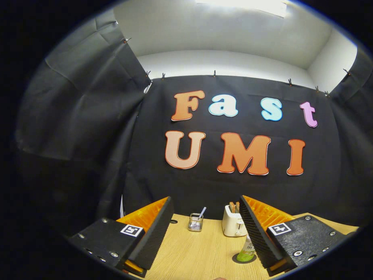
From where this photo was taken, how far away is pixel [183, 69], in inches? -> Around 60.7 inches.
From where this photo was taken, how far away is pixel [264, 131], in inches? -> Around 31.6 inches.
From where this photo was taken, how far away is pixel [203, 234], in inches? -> Around 18.4 inches.
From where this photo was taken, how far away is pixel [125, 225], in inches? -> Around 2.9 inches.
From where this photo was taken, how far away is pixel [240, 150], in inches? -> Around 31.0 inches.
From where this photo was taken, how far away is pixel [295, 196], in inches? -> Around 23.4 inches.
